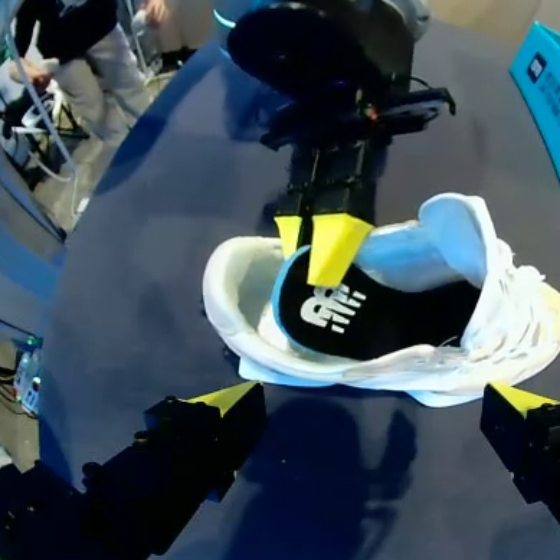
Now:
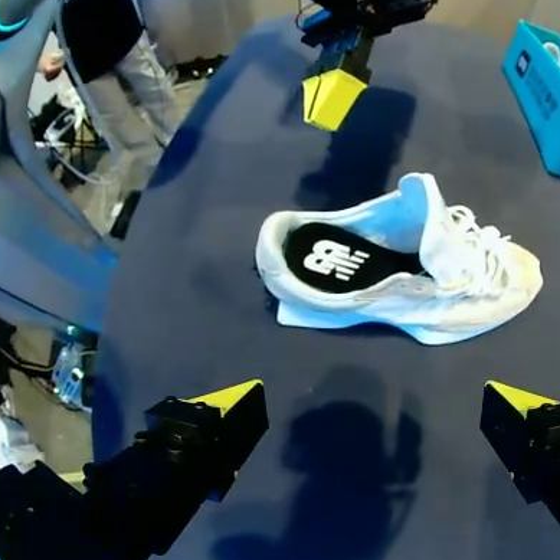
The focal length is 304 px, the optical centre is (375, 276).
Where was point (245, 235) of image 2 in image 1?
[201, 255]
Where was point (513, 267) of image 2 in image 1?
[546, 315]
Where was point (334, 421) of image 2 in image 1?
[314, 498]
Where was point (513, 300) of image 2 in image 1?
[541, 355]
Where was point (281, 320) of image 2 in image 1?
[243, 374]
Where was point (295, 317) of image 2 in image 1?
[261, 375]
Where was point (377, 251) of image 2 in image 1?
[373, 291]
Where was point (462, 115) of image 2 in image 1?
[471, 119]
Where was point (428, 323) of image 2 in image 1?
[438, 388]
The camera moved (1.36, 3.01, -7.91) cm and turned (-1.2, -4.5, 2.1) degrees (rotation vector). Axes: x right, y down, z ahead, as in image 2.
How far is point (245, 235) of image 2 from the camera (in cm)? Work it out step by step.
In image 1: (201, 255)
Lens distortion: too large to triangulate
Estimated depth ≈ 34.4 cm
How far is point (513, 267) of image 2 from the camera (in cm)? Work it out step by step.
In image 1: (546, 315)
Lens distortion: too large to triangulate
Estimated depth ≈ 27.3 cm
